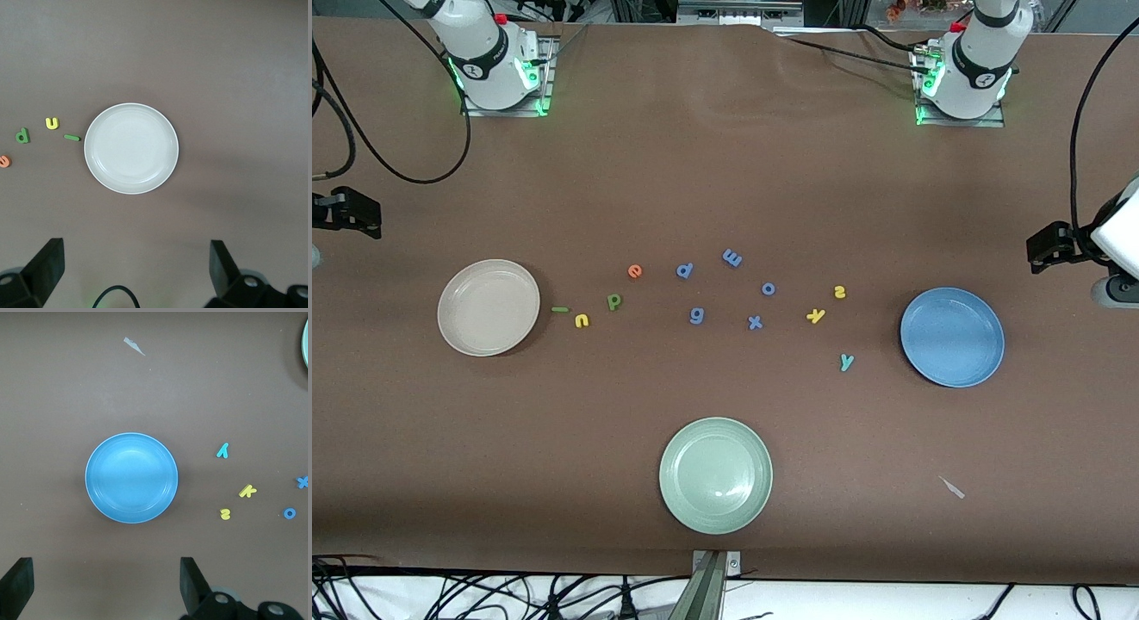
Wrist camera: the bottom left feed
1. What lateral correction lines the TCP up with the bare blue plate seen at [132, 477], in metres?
About 0.03 metres to the right.
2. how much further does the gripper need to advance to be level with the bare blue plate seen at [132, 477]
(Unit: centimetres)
Around 39 centimetres to go.
